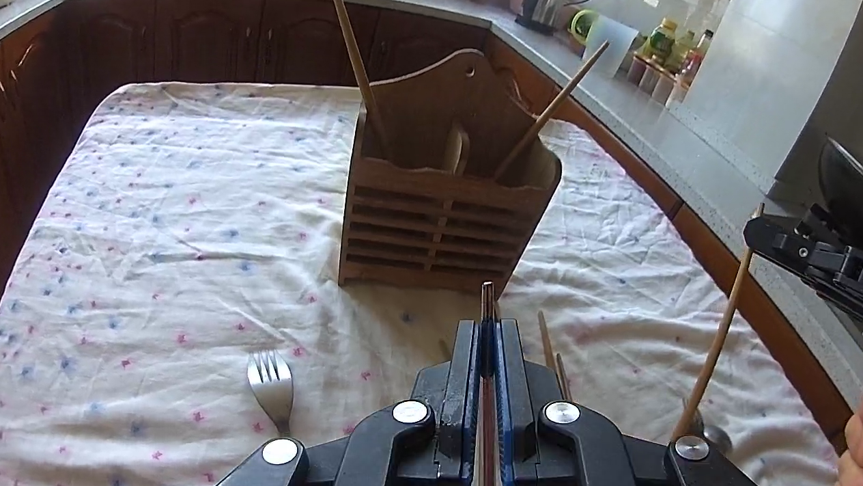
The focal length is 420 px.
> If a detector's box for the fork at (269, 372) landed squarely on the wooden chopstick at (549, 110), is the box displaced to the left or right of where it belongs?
right
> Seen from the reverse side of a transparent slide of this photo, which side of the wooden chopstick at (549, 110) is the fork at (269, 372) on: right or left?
right
